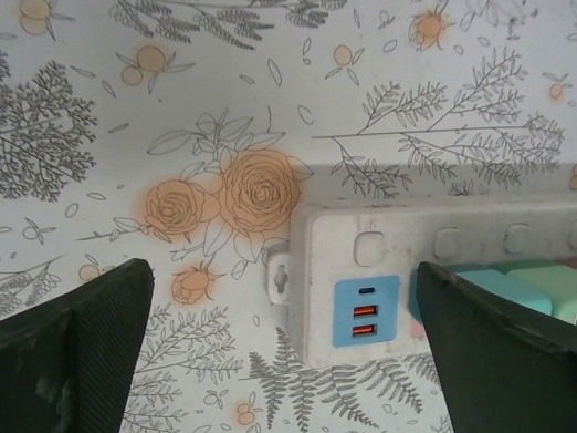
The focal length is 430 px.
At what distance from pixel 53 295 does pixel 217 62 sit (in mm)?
131

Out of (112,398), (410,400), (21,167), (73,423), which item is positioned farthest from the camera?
(410,400)

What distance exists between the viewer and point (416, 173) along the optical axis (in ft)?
0.773

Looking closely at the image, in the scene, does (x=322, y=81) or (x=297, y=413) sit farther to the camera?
(x=297, y=413)

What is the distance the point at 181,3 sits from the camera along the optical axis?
18.6cm

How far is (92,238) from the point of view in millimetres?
196

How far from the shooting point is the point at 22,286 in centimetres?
19.2

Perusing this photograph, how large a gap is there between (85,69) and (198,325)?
130 mm

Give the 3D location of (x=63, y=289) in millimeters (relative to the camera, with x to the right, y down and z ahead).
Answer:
(-104, 34, 197)

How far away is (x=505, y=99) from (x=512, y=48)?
27 millimetres

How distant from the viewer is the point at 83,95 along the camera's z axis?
18.3 cm

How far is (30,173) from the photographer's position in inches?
7.22

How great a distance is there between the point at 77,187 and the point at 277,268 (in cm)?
10.2

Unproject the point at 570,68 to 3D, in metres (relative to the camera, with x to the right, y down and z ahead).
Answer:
(0.162, -0.085, 0.249)

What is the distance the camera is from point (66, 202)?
19.0 centimetres

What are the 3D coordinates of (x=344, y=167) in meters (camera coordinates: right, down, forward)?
(0.029, -0.025, 0.223)

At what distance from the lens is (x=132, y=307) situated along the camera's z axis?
0.426ft

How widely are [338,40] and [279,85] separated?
0.121 ft

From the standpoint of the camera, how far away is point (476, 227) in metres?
0.217

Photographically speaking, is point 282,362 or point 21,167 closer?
point 21,167

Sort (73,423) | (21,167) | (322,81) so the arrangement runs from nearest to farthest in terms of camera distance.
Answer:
1. (73,423)
2. (21,167)
3. (322,81)

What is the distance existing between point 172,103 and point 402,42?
0.118m

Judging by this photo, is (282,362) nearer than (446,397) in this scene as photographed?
No
